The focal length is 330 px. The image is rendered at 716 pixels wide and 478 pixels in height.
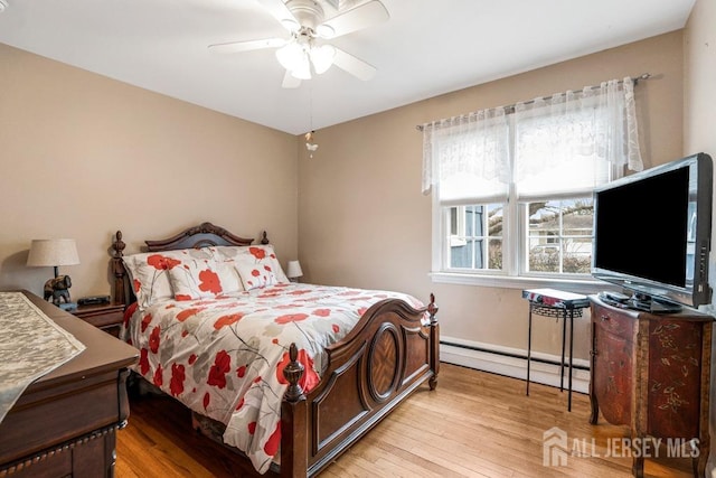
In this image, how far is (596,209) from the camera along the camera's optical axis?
229 cm

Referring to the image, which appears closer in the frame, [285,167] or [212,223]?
[212,223]

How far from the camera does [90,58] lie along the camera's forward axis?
8.32ft

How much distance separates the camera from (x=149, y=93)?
3045 mm

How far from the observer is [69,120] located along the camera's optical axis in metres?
2.61

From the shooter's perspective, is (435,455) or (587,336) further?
(587,336)

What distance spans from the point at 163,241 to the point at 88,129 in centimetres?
107

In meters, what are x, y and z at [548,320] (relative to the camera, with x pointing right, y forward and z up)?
(1.56, 2.71, -0.67)

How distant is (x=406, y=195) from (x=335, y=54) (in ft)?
5.67

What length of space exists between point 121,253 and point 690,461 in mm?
4106

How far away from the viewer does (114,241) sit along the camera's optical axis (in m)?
2.83

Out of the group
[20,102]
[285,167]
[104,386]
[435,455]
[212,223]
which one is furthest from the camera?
[285,167]

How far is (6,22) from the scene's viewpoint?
2121 mm

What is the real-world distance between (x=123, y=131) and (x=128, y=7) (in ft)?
3.98

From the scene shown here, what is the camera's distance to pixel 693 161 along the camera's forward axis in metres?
1.47

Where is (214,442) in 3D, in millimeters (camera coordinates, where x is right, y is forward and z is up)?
(-853, 1958, -1209)

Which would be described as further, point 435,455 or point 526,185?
point 526,185

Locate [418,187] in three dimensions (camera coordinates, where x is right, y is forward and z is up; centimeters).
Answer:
(62, 337, 53)

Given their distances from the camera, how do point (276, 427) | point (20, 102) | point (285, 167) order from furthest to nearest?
1. point (285, 167)
2. point (20, 102)
3. point (276, 427)

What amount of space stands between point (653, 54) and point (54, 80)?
4.41 meters

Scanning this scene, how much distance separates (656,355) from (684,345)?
12 centimetres

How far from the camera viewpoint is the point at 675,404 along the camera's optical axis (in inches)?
63.0

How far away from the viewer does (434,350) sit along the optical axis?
8.73 ft
